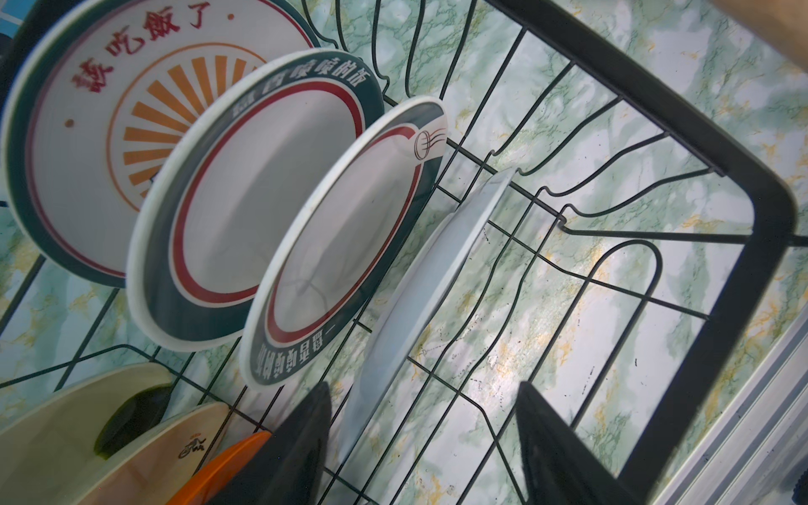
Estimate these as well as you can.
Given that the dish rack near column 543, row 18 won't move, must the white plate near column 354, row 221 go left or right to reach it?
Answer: Right.
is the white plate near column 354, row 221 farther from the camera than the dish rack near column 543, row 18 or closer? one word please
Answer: Farther.
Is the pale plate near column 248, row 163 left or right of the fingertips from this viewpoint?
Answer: Left.
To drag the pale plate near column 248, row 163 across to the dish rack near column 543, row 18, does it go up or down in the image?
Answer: Up.
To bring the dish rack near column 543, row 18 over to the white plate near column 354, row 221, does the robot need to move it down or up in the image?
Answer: Down.
